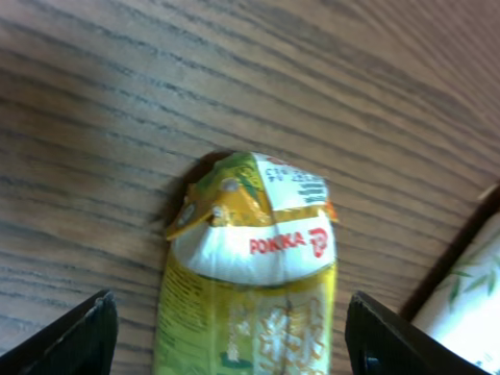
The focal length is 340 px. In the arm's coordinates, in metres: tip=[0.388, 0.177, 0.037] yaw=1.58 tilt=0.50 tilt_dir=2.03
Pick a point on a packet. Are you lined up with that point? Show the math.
Packet: pixel (248, 293)
Spot straight below the gripper: (219, 298)
Offset right in the picture ≈ 0.008 m
Offset up in the picture ≈ 0.001 m
Picture right, in the arm's axes = (cos(yaw), sin(yaw)) = (cos(1.58), sin(1.58)) = (-0.009, 1.000)
Picture up, in the arm's axes = (-sin(yaw), cos(yaw)) = (-1.000, -0.009)
Move = offset right × picture right + offset up × picture up = 0.008 × (-0.009, 1.000) + 0.001 × (-1.000, -0.009) = (-0.001, 0.008) m
Target = tip + move = (0.388, 0.177) + (-0.001, 0.008) = (0.387, 0.185) m
Distance to move = √((-0.001)² + 0.008²) = 0.008 m
Lined up (within 0.02 m)? 0.008 < 0.02, so yes
